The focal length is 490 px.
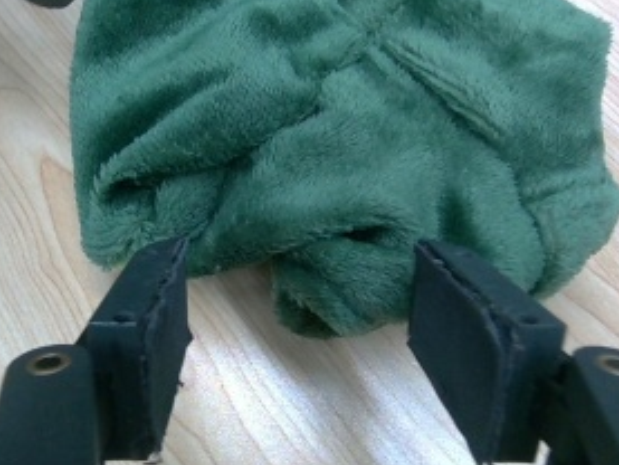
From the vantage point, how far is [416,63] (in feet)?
0.431

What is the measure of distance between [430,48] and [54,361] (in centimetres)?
11.8

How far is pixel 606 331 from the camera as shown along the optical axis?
0.162 metres

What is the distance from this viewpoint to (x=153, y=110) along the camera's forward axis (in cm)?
11.9

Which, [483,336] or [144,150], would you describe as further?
[144,150]

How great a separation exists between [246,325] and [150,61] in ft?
0.268

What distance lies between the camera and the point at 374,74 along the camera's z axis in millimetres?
131

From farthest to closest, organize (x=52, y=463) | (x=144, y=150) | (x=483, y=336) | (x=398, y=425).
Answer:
(x=398, y=425), (x=144, y=150), (x=483, y=336), (x=52, y=463)

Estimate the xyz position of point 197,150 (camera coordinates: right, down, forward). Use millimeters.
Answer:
(-28, -20, 117)

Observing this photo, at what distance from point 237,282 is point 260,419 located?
0.141 ft

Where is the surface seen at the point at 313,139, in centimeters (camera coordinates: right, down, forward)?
(0.1, -2.3, 12.0)

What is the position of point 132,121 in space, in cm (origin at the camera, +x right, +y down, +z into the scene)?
(-4.5, -2.8, 11.9)

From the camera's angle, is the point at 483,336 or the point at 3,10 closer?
the point at 483,336

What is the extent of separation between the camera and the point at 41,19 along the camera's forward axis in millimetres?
202

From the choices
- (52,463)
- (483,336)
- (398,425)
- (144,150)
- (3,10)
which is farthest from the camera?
(3,10)

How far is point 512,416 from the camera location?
0.074 m

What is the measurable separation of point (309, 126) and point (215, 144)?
0.077ft

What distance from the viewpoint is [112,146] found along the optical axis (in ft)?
0.395

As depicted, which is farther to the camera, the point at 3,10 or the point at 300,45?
the point at 3,10

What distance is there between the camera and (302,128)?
121mm

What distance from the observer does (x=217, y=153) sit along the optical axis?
11.9cm

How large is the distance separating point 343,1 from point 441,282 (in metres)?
0.091

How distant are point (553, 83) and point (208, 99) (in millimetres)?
89
